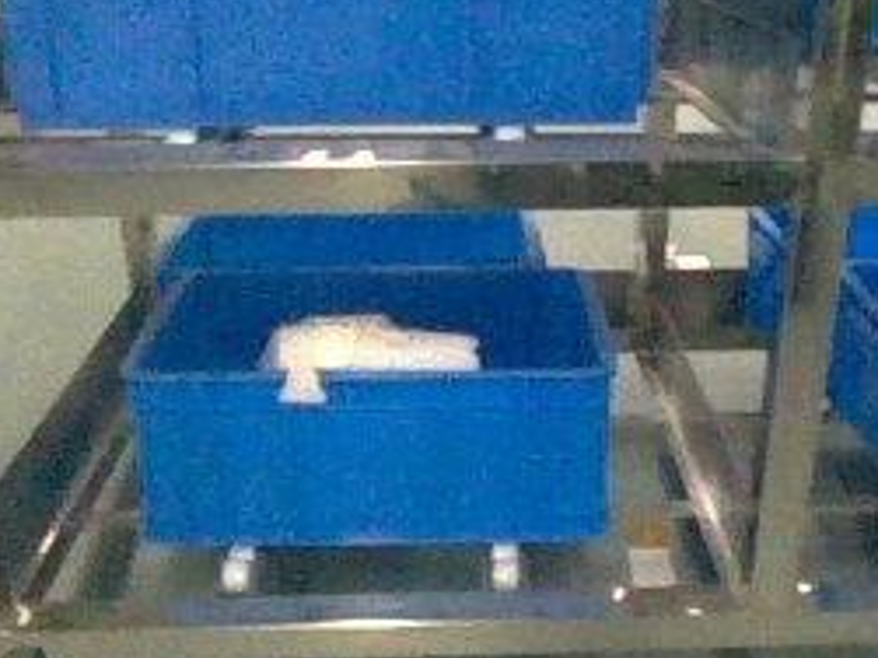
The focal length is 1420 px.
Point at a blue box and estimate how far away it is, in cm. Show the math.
Location: (498, 453)
Opposite edges: (134, 407), (606, 407)
Size in the image = 606 - 134 = 472 px
Physical size ~ 40.1 cm
Depth = focal length * physical size / size in the image = 1420 * 40.1 / 472 = 120.6 cm
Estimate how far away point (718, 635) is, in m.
1.196
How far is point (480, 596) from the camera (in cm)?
120.5
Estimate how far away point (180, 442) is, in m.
1.221
